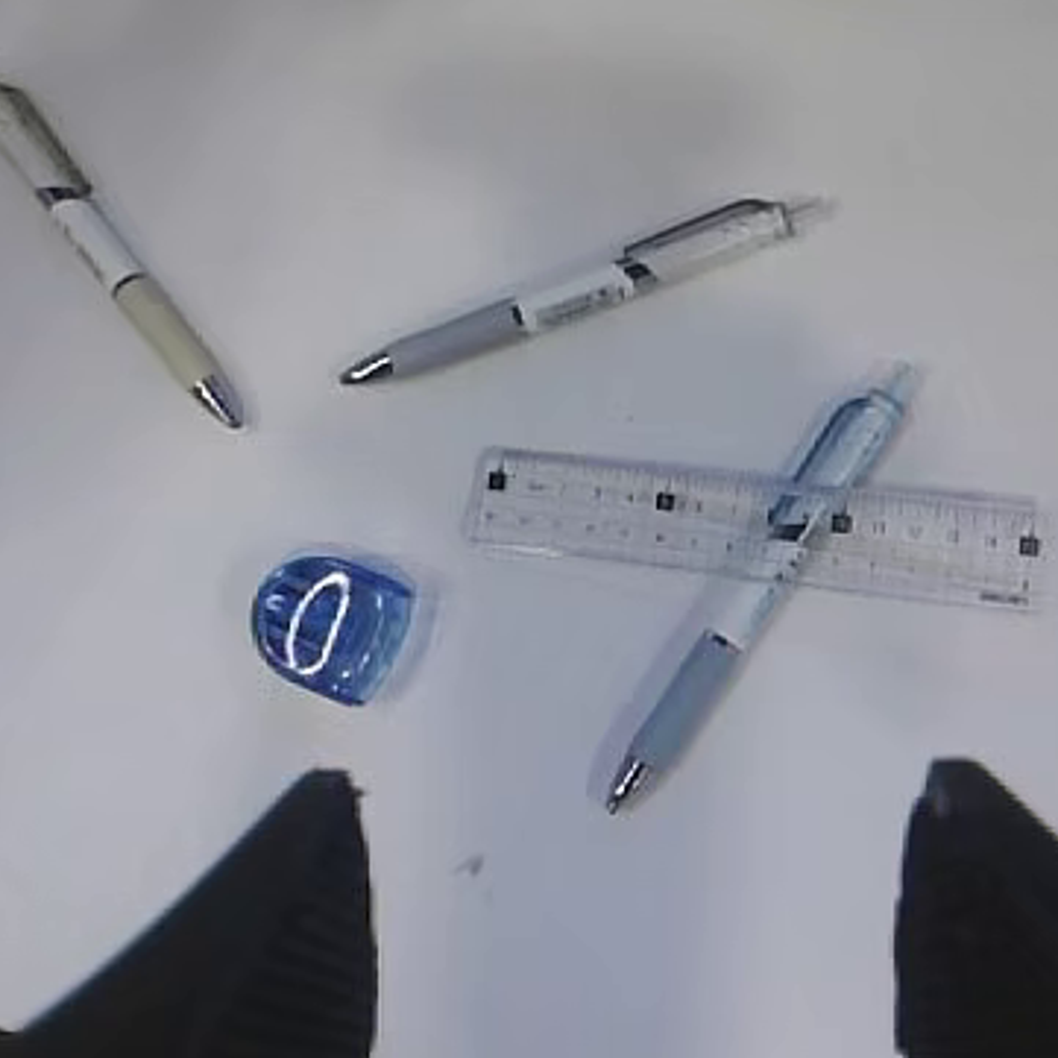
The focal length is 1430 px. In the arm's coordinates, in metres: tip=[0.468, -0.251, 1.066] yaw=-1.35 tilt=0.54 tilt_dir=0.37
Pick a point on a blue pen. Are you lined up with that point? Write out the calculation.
Blue pen: pixel (757, 593)
Going straight down, the gripper lands at: (698, 704)
Offset right in the picture ≈ 0.017 m
Offset up in the picture ≈ 0.030 m
Picture right, in the arm's axes = (cos(yaw), sin(yaw)) = (cos(-1.35), sin(-1.35)) = (0.219, -0.976)
Picture up, in the arm's axes = (-sin(yaw), cos(yaw)) = (0.976, 0.219)
Move = offset right × picture right + offset up × picture up = 0.017 × (0.219, -0.976) + 0.030 × (0.976, 0.219) = (0.033, -0.010) m
Target = tip + move = (0.468, -0.251) + (0.033, -0.010) = (0.501, -0.261) m
Length of the move = √(0.033² + (-0.010)²) = 0.034 m
Lined up (within 0.02 m)? 0.034 ≥ 0.02, so no
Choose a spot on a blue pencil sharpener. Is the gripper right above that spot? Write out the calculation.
Blue pencil sharpener: pixel (332, 625)
Going straight down, the gripper lands at: (698, 704)
Offset right in the picture ≈ -0.098 m
Offset up in the picture ≈ 0.023 m
Picture right, in the arm's axes = (cos(yaw), sin(yaw)) = (cos(-1.35), sin(-1.35)) = (0.219, -0.976)
Picture up, in the arm's axes = (-sin(yaw), cos(yaw)) = (0.976, 0.219)
Move = offset right × picture right + offset up × picture up = -0.098 × (0.219, -0.976) + 0.023 × (0.976, 0.219) = (0.001, 0.101) m
Target = tip + move = (0.468, -0.251) + (0.001, 0.101) = (0.469, -0.150) m
Length of the move = √(0.001² + 0.101²) = 0.101 m
Lined up (within 0.02 m)? 0.101 ≥ 0.02, so no
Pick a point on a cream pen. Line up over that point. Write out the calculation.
Cream pen: pixel (92, 241)
Going straight down, the gripper lands at: (698, 704)
Offset right in the picture ≈ -0.178 m
Offset up in the picture ≈ 0.138 m
Picture right, in the arm's axes = (cos(yaw), sin(yaw)) = (cos(-1.35), sin(-1.35)) = (0.219, -0.976)
Picture up, in the arm's axes = (-sin(yaw), cos(yaw)) = (0.976, 0.219)
Move = offset right × picture right + offset up × picture up = -0.178 × (0.219, -0.976) + 0.138 × (0.976, 0.219) = (0.096, 0.204) m
Target = tip + move = (0.468, -0.251) + (0.096, 0.204) = (0.564, -0.047) m
Length of the move = √(0.096² + 0.204²) = 0.225 m
Lined up before the move (within 0.02 m)? 0.225 ≥ 0.02, so no
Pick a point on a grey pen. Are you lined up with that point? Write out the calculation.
Grey pen: pixel (578, 294)
Going straight down, the gripper lands at: (698, 704)
Offset right in the picture ≈ -0.033 m
Offset up in the picture ≈ 0.117 m
Picture right, in the arm's axes = (cos(yaw), sin(yaw)) = (cos(-1.35), sin(-1.35)) = (0.219, -0.976)
Picture up, in the arm's axes = (-sin(yaw), cos(yaw)) = (0.976, 0.219)
Move = offset right × picture right + offset up × picture up = -0.033 × (0.219, -0.976) + 0.117 × (0.976, 0.219) = (0.107, 0.058) m
Target = tip + move = (0.468, -0.251) + (0.107, 0.058) = (0.575, -0.193) m
Length of the move = √(0.107² + 0.058²) = 0.122 m
Lined up (within 0.02 m)? 0.122 ≥ 0.02, so no
